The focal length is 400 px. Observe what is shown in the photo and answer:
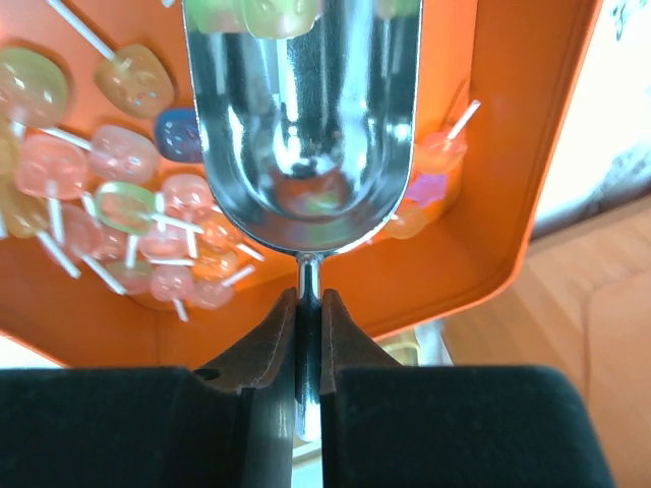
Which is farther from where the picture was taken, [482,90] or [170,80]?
[482,90]

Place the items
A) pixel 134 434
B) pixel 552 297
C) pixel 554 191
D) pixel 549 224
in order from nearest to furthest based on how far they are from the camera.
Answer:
pixel 134 434 < pixel 552 297 < pixel 554 191 < pixel 549 224

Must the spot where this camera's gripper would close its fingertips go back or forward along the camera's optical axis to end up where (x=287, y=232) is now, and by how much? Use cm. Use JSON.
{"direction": "back", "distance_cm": 3.2}

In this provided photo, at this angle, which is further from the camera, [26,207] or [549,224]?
[549,224]

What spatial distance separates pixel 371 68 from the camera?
0.103m

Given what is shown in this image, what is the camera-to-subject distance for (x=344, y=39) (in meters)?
0.099

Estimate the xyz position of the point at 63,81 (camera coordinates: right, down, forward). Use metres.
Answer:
(-0.081, -0.050, 0.120)

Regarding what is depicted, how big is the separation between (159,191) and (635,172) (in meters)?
0.280

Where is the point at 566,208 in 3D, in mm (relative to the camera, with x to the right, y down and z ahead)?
(157, -25, 262)

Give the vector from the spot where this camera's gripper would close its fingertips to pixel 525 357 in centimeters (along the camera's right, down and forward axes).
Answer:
(11.2, 4.0, 6.5)

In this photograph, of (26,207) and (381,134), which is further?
(26,207)

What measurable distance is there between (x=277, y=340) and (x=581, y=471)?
72 millimetres

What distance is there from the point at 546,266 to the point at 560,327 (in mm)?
39

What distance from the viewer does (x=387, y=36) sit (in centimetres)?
9.9

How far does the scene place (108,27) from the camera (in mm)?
114

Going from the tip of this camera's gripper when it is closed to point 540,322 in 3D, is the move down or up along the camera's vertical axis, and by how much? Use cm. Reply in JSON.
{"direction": "down", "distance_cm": 2.2}

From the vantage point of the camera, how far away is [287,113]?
0.350 feet

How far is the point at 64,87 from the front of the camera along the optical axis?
0.122m

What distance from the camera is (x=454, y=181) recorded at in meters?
0.200

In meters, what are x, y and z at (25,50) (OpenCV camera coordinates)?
(-0.086, -0.056, 0.112)

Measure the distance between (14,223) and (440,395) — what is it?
170 millimetres

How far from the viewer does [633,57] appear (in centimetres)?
18.1

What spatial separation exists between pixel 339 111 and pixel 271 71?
0.020 metres

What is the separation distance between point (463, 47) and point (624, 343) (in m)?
0.162

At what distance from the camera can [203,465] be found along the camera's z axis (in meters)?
0.037

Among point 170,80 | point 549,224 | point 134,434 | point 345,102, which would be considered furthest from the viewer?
point 549,224

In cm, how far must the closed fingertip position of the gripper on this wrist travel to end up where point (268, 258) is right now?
6.1
